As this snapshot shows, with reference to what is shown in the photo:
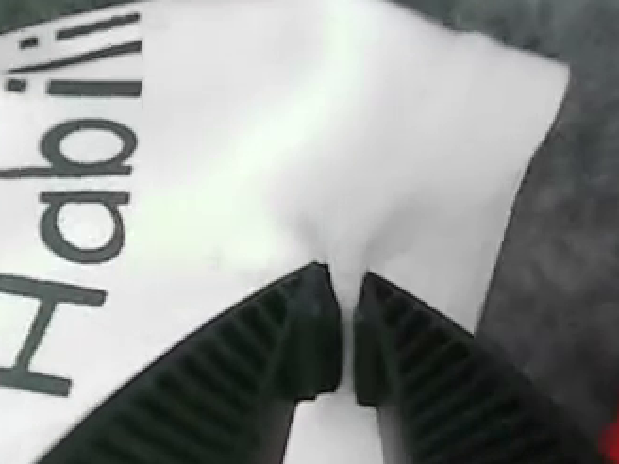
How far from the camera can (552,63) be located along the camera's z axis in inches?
5.16

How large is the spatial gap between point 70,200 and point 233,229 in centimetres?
2.5

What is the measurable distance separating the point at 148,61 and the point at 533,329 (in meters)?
0.081

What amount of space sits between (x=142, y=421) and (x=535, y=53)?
81 millimetres

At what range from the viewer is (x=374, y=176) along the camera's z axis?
5.06 inches

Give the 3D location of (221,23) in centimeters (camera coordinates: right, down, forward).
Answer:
(-1.3, -3.1, 12.6)

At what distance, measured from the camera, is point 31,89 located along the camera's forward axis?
130mm

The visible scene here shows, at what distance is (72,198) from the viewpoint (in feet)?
0.443

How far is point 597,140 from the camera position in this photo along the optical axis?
0.138 meters

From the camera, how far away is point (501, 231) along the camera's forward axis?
0.139 m

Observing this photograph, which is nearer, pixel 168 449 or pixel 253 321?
pixel 168 449

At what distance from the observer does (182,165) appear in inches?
5.18

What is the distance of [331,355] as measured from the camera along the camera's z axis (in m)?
0.126

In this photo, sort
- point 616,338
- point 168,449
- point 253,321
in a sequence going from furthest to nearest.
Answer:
point 616,338
point 253,321
point 168,449

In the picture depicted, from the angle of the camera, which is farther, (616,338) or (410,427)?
(616,338)

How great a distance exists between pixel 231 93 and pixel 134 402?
47mm

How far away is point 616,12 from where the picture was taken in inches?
5.10

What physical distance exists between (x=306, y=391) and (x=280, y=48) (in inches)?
1.93

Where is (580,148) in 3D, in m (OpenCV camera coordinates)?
(0.045, -0.014, 0.139)

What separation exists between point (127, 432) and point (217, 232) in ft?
0.142

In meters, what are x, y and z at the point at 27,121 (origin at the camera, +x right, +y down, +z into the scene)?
(-0.041, -0.017, 0.130)

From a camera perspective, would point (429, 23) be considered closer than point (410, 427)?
No

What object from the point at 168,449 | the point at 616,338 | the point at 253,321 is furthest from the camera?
the point at 616,338
